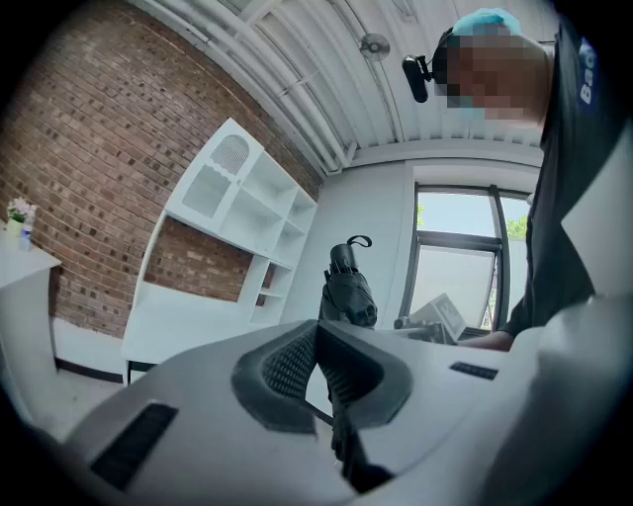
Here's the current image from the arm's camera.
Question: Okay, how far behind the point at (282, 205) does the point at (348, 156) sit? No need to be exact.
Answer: ~0.5 m

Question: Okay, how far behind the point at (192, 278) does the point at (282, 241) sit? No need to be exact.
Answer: ~0.5 m

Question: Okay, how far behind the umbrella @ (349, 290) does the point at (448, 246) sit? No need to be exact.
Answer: ~1.1 m

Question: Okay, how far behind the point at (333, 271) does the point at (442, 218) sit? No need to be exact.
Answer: ~1.2 m

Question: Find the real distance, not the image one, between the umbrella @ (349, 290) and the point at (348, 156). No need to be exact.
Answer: ~1.9 m

